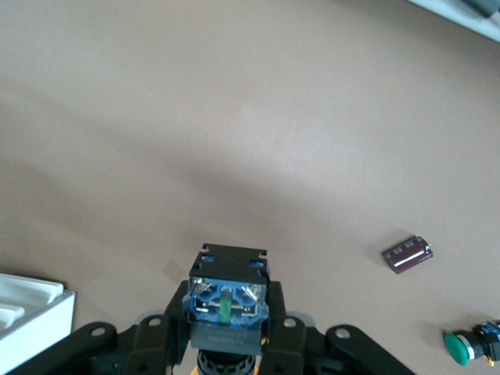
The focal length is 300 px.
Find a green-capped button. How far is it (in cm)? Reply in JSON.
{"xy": [467, 345], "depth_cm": 38.6}
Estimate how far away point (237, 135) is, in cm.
40.7
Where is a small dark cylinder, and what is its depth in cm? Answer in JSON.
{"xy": [408, 255], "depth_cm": 38.2}
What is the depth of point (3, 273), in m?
0.452
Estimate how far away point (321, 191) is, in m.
0.405
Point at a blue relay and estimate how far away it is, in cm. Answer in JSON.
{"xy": [226, 300], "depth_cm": 13.7}
